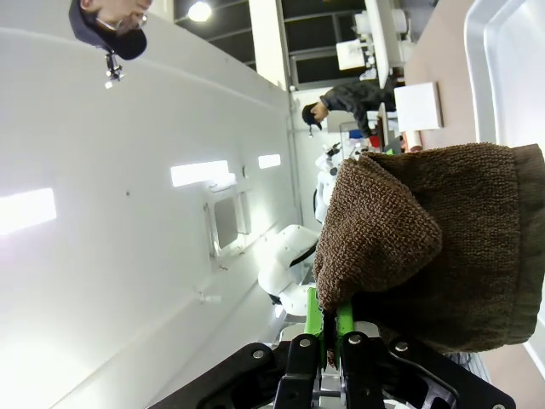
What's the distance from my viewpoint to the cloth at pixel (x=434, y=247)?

roughly 0.106 meters

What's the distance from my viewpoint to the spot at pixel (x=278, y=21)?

roughly 5.107 meters

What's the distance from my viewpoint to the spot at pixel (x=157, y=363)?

roughly 2.130 meters

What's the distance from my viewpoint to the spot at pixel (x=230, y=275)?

roughly 3.372 meters

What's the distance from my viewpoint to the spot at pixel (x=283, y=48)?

roughly 5.240 meters

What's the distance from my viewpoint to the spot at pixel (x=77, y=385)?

roughly 1.427 meters

